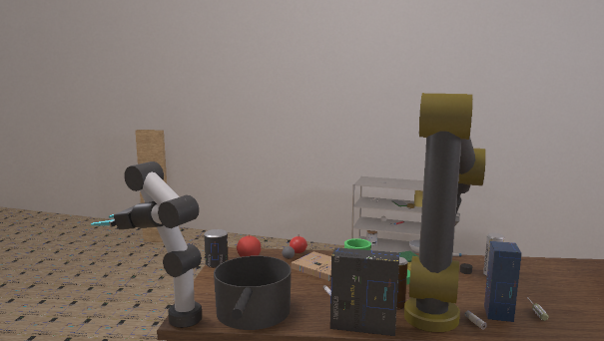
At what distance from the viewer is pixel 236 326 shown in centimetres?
116.1

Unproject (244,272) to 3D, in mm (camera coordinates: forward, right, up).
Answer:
(1324, -162, -289)

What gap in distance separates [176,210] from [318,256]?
2.098 feet

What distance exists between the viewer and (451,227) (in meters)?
1.122

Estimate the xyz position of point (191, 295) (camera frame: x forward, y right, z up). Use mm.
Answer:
(1178, -275, -313)

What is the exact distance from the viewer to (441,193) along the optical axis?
110.0 centimetres

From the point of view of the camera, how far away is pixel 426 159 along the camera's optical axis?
111.8 cm

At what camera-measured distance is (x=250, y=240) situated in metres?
1.571

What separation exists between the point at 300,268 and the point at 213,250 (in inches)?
11.15

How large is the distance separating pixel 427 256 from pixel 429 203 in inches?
5.23

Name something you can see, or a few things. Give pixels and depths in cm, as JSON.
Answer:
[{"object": "pot", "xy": [263, 299], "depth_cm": 114.4}, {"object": "box", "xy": [364, 291], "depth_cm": 111.7}, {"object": "can", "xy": [216, 247], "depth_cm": 150.8}]

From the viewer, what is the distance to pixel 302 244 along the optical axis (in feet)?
5.330

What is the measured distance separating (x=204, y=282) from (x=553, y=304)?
3.293 ft

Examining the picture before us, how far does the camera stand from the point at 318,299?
131.0 centimetres

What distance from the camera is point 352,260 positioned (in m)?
1.108
